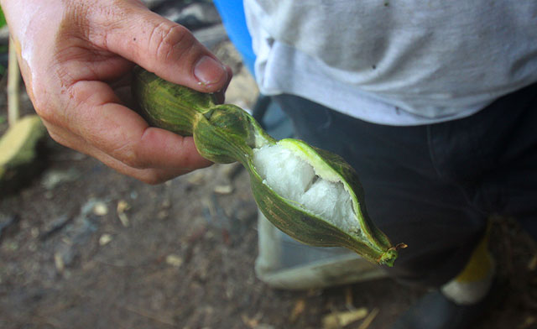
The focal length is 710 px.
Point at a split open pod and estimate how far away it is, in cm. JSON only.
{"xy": [271, 168], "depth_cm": 32.3}
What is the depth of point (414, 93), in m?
0.393
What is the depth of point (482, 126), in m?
0.400
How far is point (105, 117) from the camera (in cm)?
37.3
